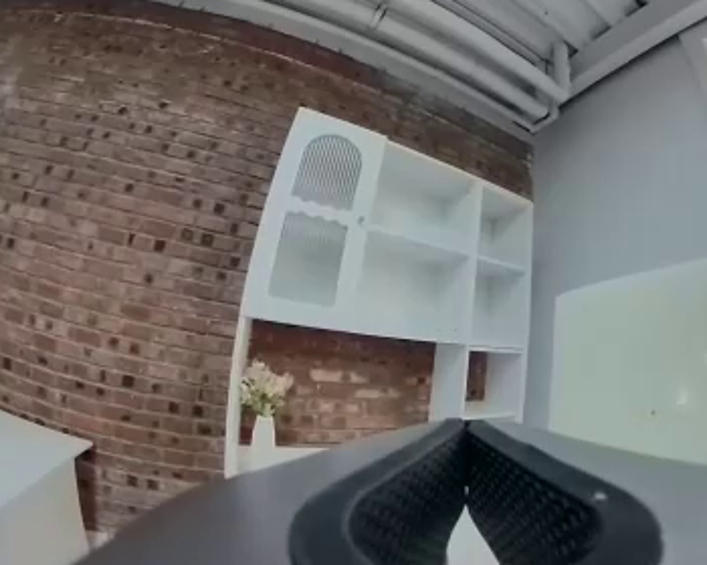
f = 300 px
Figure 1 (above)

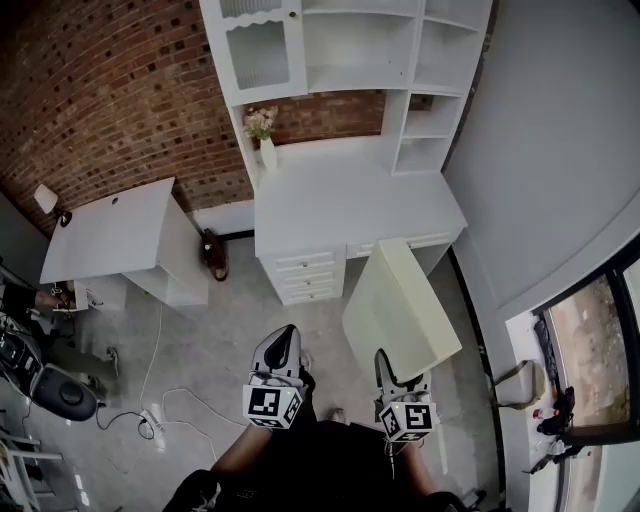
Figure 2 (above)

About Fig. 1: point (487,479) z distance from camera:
3.4 in
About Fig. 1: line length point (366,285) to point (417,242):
10.6 in
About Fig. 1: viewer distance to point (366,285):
46.4 in
